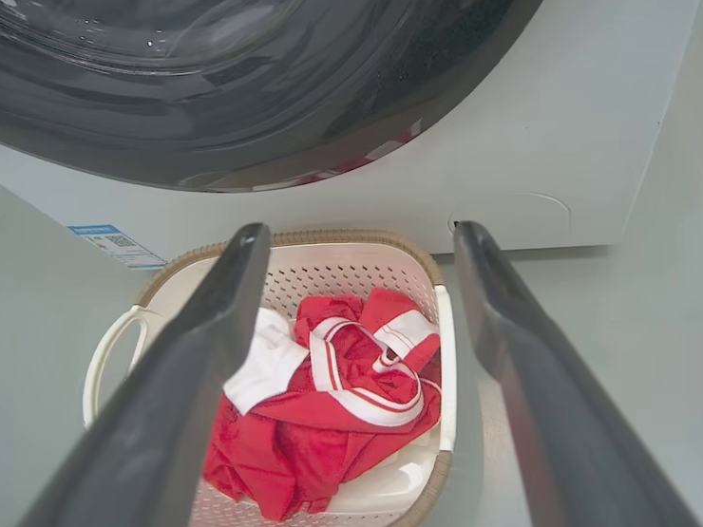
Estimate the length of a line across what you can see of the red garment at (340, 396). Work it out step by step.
True size ≈ 21.0 cm
Opposite edges: (255, 500), (415, 306)
Size in pixels = √((415 − 255)² + (500 − 306)²) = 251 px
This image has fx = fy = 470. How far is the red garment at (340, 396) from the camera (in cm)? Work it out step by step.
Distance = focal length × true size / size in pixels = 470 × 21.0 / 251 = 39.3 cm
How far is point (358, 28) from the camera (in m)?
0.272
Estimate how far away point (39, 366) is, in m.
0.629
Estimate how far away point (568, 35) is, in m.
0.285
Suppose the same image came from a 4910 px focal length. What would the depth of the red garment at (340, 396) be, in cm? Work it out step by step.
Distance = focal length × true size / size in pixels = 4910 × 21.0 / 251 = 410.8 cm
